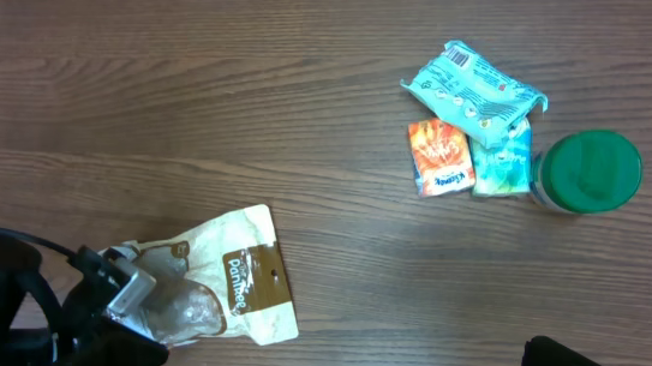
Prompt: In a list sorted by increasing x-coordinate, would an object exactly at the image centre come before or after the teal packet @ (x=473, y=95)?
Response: before

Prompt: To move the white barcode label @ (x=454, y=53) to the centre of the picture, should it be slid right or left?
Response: left

